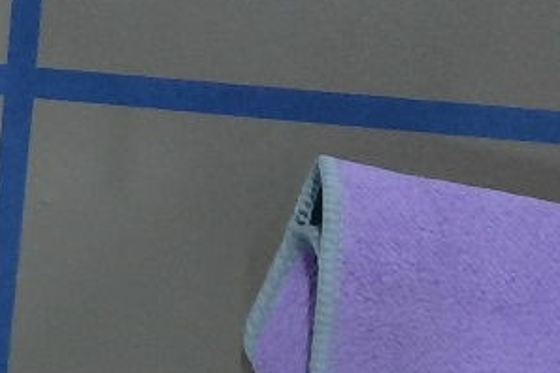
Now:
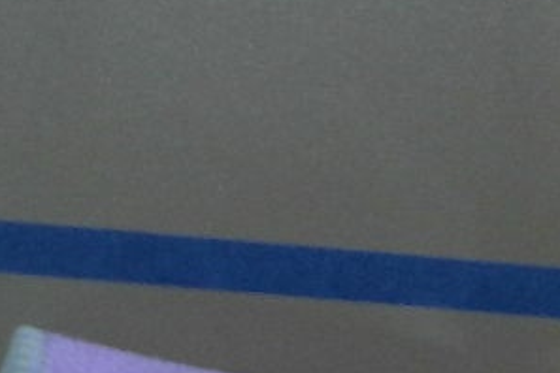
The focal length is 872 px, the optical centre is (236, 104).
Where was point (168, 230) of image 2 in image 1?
[407, 99]
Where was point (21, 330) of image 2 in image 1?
[321, 156]
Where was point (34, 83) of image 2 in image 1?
[321, 9]
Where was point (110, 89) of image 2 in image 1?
[369, 11]
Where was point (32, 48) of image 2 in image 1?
out of view
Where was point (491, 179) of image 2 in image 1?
out of view
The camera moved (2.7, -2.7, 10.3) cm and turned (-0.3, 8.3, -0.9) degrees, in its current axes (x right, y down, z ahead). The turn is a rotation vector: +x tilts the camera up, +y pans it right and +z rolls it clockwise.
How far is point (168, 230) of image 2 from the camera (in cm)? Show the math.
In image 1: (407, 99)
Lens distortion: small
Corrected for the turn = (407, 99) rotated by (0.3, -8.3, 0.9) degrees = (279, 96)
Shift in y = 96 - 230 = -134 px
Pixels from centre = 96 - 104 = -8 px
Depth = (focal length * move down - pixels from centre * move ahead) / shift = (872 * (-2.7) - (-8) * 10.3) / (-134) = (-2354.4 - (-82.4)) / (-134) = -2272 / (-134) = 17.0 cm
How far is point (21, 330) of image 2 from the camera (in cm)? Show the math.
In image 1: (321, 156)
Lens distortion: small
Corrected for the turn = (321, 156) rotated by (0.3, -8.3, 0.9) degrees = (194, 152)
Shift in y = 152 - 330 = -178 px
Pixels from centre = 152 - 104 = 48 px
Depth = (focal length * move down - pixels from centre * move ahead) / shift = (872 * (-2.7) - 48 * 10.3) / (-178) = (-2354.4 - 494.4) / (-178) = -2848.8 / (-178) = 16.0 cm
